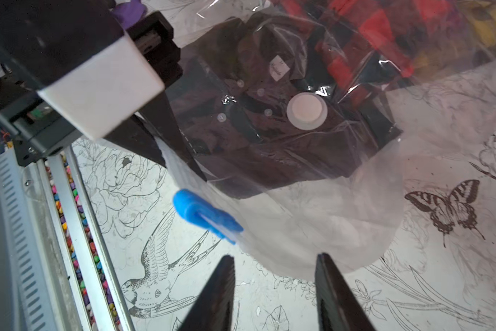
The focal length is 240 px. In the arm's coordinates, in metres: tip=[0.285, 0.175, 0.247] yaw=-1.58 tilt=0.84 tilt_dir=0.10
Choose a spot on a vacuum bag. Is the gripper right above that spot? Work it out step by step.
Vacuum bag: pixel (326, 217)
Where the gripper would land: (298, 245)
Gap right in the image ≈ 0.038 m
Gap up in the image ≈ 0.032 m
Image right, in the arm's axes = (cos(yaw), sin(yaw)) = (cos(-1.58), sin(-1.58)) = (-0.009, -1.000)
Image up, in the arm's axes = (-sin(yaw), cos(yaw)) = (1.000, -0.009)
Move = gap right × image right + gap up × image up = 0.038 × (-0.009, -1.000) + 0.032 × (1.000, -0.009) = (0.032, -0.038) m
New position = tip + move = (0.285, 0.175) + (0.032, -0.038) = (0.317, 0.137) m
Distance to move = √(0.032² + (-0.038)²) = 0.050 m
Lined up (within 0.02 m)? 0.050 ≥ 0.02, so no
